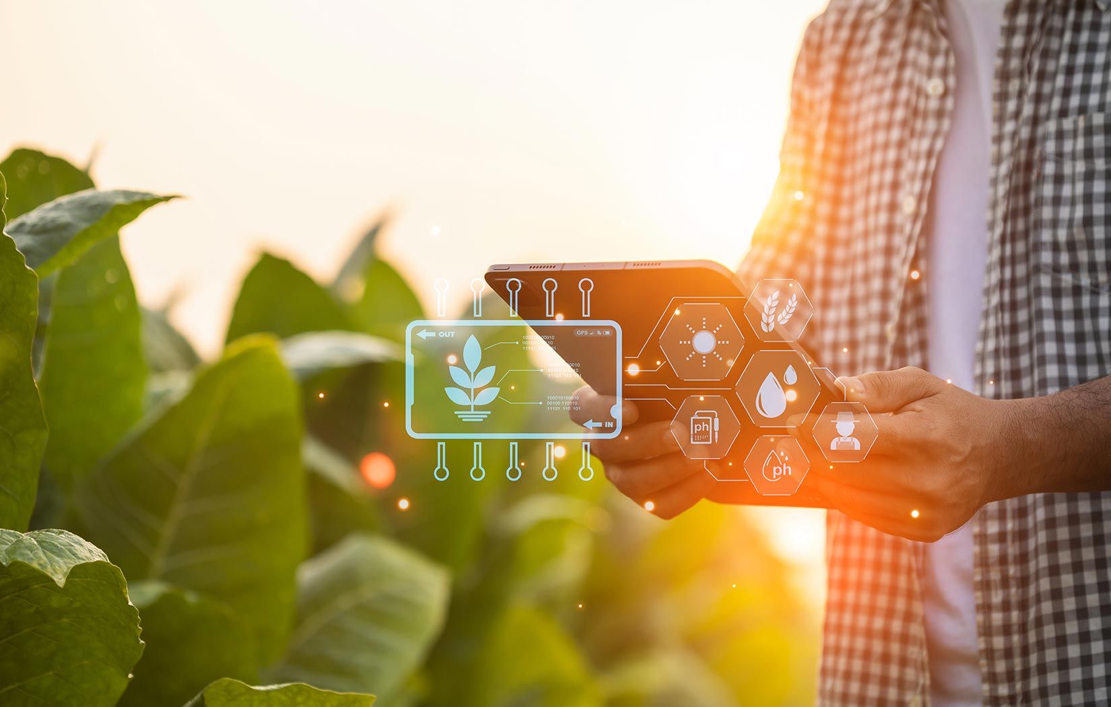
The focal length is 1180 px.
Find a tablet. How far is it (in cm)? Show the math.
Position in the image: (705, 363)
Endpoints: (492, 267), (856, 460)
Apparent size = sqrt((856 - 492)^2 + (460 - 267)^2) = 412 px
True size: about 26.7 cm
Depth = focal length * true size / apparent size = 1180 * 26.7 / 412 = 76.5 cm
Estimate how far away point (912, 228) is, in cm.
92.9
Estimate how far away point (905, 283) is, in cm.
93.1
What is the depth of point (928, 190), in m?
0.934
